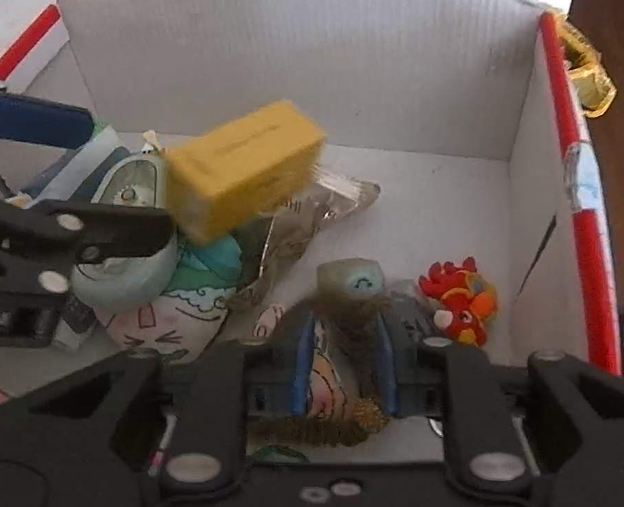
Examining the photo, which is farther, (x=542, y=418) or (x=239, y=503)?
(x=542, y=418)

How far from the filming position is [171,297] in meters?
0.213

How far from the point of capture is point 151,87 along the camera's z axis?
0.299 metres

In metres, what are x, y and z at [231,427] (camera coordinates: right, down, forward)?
(-0.012, 0.025, 0.070)

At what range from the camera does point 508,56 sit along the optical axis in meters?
0.232

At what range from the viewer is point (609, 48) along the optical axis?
1.544 metres

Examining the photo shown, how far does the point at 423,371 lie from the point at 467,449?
0.122 feet

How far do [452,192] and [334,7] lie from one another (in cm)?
12.2

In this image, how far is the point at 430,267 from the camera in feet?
0.780

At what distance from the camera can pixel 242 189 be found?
0.201 metres

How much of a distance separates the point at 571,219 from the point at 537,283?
0.152 feet

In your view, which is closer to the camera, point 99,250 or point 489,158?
point 99,250

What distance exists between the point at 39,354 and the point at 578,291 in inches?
10.06

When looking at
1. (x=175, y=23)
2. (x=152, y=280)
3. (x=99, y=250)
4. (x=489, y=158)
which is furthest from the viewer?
(x=489, y=158)

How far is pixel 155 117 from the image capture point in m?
0.320

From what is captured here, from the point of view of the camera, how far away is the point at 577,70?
101.6 centimetres

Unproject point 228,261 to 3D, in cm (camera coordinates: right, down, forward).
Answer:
(-3.7, 0.4, 22.5)
